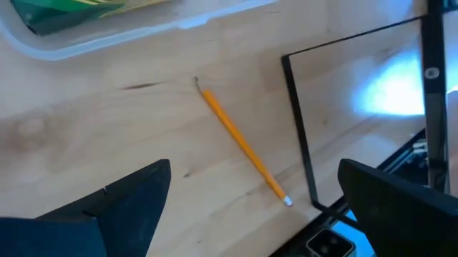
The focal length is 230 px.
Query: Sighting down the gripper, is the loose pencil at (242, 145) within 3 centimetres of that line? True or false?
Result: false
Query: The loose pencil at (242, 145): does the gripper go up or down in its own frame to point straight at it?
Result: down
